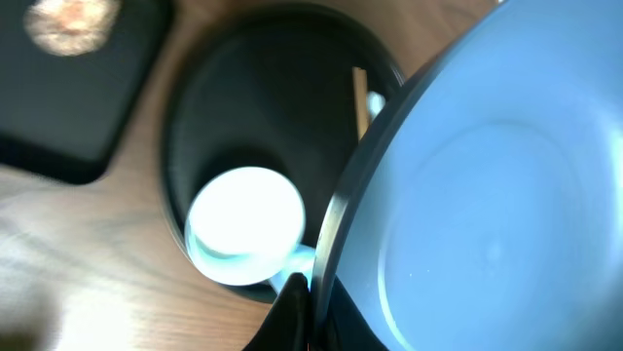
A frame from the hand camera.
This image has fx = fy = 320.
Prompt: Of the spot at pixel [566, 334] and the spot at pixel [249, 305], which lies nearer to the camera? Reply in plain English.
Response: The closer one is the spot at pixel [566, 334].

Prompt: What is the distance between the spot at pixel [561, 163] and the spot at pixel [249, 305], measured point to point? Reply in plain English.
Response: It's about 35.2cm.

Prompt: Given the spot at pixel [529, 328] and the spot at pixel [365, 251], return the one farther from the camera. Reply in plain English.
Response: The spot at pixel [529, 328] is more distant.

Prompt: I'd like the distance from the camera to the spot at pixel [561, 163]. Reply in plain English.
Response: 13.4cm or so.

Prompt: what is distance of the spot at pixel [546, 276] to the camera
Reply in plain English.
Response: Depth: 15.1cm.

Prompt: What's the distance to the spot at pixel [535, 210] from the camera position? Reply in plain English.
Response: Estimated at 13.8cm.

